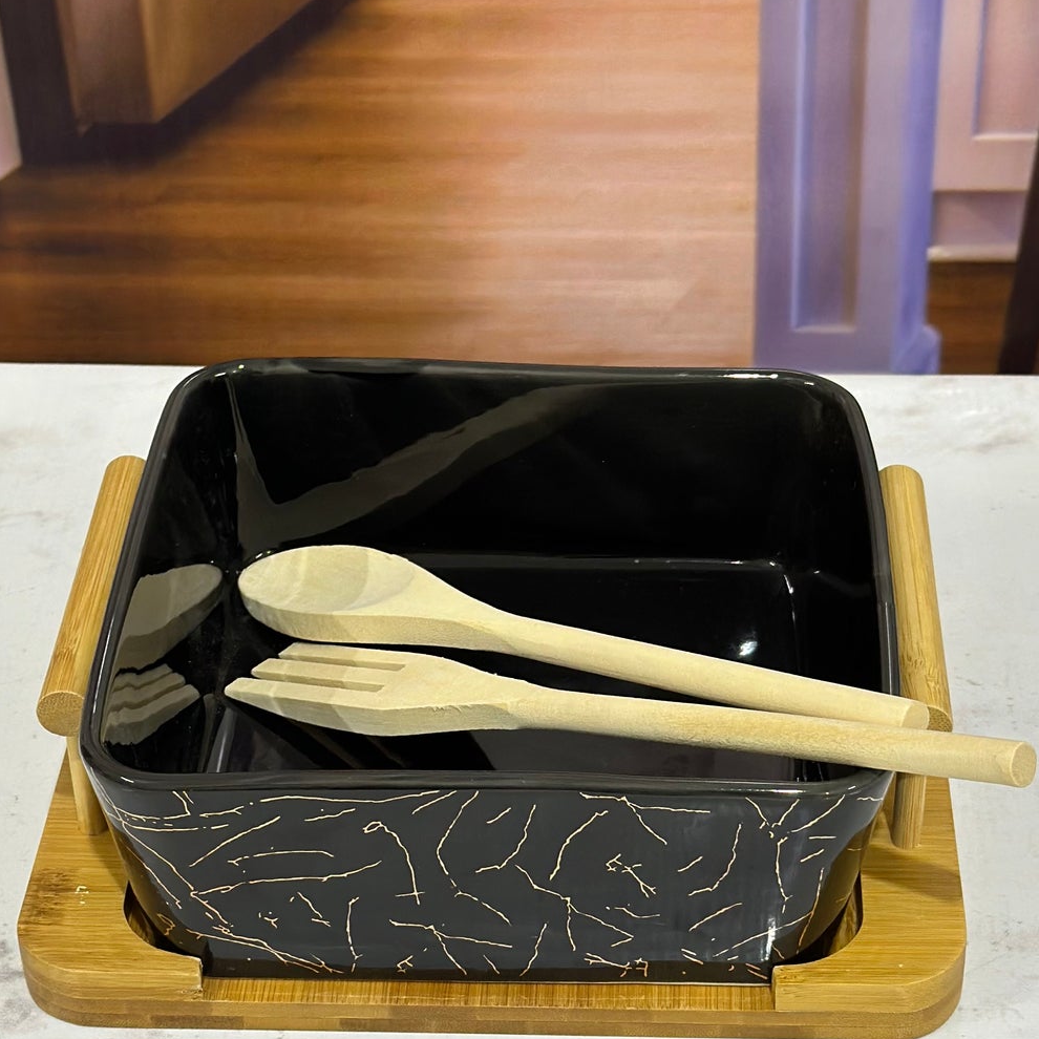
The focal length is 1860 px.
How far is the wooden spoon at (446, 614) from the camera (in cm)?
69.1
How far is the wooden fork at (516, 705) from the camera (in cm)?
62.3
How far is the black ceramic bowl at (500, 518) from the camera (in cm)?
69.0
